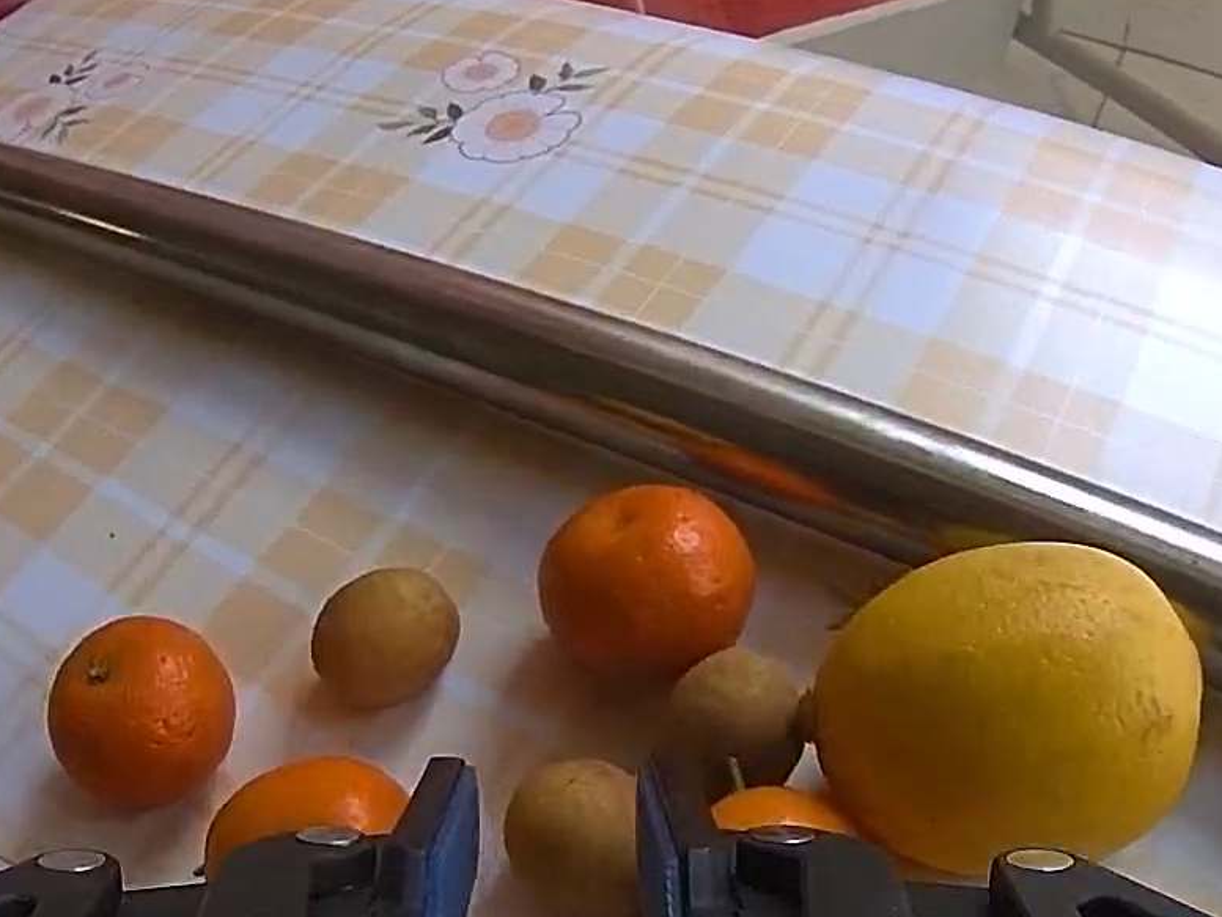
- Would the yellow-green fruit at pixel (1016, 696) get closer to the centre if the camera's view shifted right?
- Yes
- A vertical line starts at the photo's centre and slides sideways. To cross the yellow-green fruit at pixel (1016, 696) before reaching a side edge, which way should it slide, right or left?
- Right
- Gust hitting the small brown fruit at pixel (387, 631) on its outward-facing side: would it move left or right in the photo?
- Right
